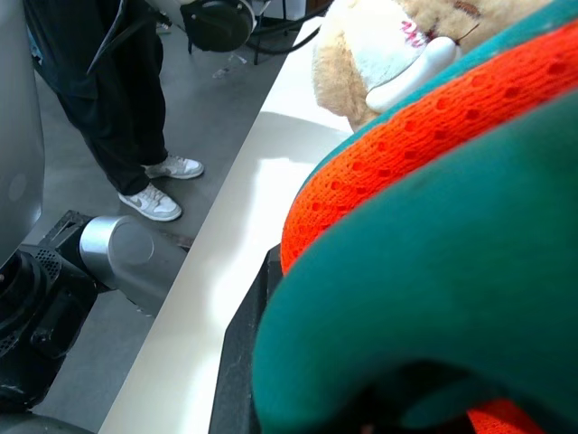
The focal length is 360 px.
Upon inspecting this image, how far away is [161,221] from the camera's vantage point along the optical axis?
1166mm

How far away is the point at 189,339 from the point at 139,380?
0.127 ft

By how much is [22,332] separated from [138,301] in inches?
6.48

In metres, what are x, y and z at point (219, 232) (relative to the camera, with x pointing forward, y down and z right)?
(0.313, 0.014, -0.056)

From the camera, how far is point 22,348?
26.2cm

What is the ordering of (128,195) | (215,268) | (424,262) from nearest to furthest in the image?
(424,262)
(215,268)
(128,195)

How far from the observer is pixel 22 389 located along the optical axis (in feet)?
0.879

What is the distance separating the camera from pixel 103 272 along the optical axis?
1.182 feet

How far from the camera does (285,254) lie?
0.067 m

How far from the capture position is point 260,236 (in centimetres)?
30.5

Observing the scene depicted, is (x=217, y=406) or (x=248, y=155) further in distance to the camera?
(x=248, y=155)

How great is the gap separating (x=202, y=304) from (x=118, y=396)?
0.078 m

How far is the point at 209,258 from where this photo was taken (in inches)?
11.65

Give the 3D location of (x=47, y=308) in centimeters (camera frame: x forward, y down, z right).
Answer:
(28.1, 7.3, -18.8)

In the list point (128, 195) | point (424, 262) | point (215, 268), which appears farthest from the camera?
point (128, 195)

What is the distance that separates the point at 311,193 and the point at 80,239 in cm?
35.7

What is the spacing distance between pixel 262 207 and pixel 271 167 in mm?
53

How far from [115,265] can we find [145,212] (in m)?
0.870

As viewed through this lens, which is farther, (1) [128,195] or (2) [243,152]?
(1) [128,195]

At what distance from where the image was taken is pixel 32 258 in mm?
279

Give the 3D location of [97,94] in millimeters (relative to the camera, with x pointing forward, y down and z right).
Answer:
(875, -303, -459)

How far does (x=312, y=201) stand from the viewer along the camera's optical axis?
0.062 metres

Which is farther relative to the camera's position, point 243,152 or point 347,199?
point 243,152
